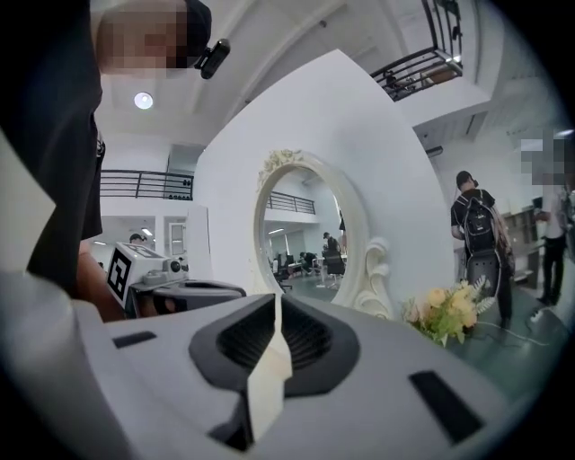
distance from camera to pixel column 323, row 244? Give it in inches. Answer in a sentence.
In camera coordinates, pixel column 323, row 244 has a depth of 17.8 in.
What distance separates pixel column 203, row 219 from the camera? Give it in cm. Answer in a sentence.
Measured from the camera, pixel column 203, row 219 is 168.8 cm away.
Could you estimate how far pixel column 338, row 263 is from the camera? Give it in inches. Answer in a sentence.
Pixel column 338, row 263 lies at roughly 15.7 in from the camera.
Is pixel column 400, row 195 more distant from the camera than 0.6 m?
No.
